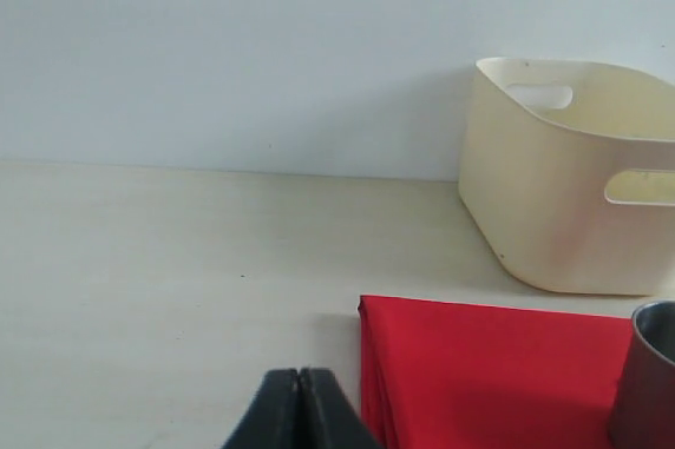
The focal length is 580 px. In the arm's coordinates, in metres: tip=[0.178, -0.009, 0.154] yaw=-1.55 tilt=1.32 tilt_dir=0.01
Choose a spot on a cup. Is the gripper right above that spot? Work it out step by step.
Cup: pixel (642, 418)
Where the gripper would land: below the image
Gap right in the image ≈ 0.189 m
Gap up in the image ≈ 0.123 m
Image right, in the arm's axes = (cos(yaw), sin(yaw)) = (cos(-1.55), sin(-1.55)) = (0.021, -1.000)
Image up, in the arm's axes = (-sin(yaw), cos(yaw)) = (1.000, 0.021)
Move = gap right · image right + gap up · image up = 0.189 · (0.021, -1.000) + 0.123 · (1.000, 0.021) = (0.127, -0.186) m
New position = tip + move = (0.178, -0.009) + (0.127, -0.186) = (0.305, -0.195) m
Distance to move = √(0.127² + (-0.186)²) = 0.225 m
Lined up (within 0.02 m)? 0.225 ≥ 0.02, so no
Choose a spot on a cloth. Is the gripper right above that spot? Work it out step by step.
Cloth: pixel (487, 400)
Where the gripper would land: below the image
Gap right in the image ≈ 0.124 m
Gap up in the image ≈ 0.158 m
Image right, in the arm's axes = (cos(yaw), sin(yaw)) = (cos(-1.55), sin(-1.55)) = (0.021, -1.000)
Image up, in the arm's axes = (-sin(yaw), cos(yaw)) = (1.000, 0.021)
Move = gap right · image right + gap up · image up = 0.124 · (0.021, -1.000) + 0.158 · (1.000, 0.021) = (0.161, -0.121) m
New position = tip + move = (0.178, -0.009) + (0.161, -0.121) = (0.339, -0.130) m
Distance to move = √(0.161² + (-0.121)²) = 0.201 m
Lined up (within 0.02 m)? 0.201 ≥ 0.02, so no
